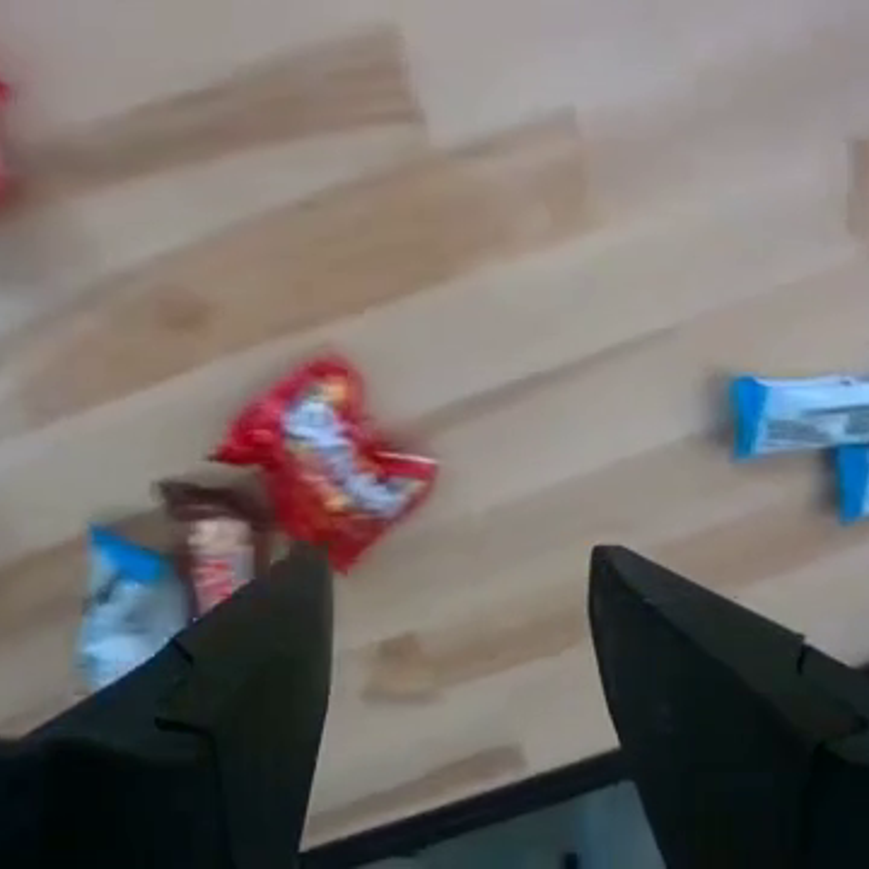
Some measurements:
1. To centre the brown bar at x=211, y=544 in a zoomed-in view, which direction should the view window pan, right or left?
Left.
2. Would the blue-and-white bar at x=126, y=607 have to move rightward in the picture to reach its centre?
Yes.
3. Panning a tight window horizontally from the red packet at x=327, y=464 toward the blue-and-white bar at x=126, y=607: is that a pan to the left or right?
Left.
4. After a top-bottom mirror of this image, would the brown bar at x=211, y=544 sit in the left or right half?
Left.
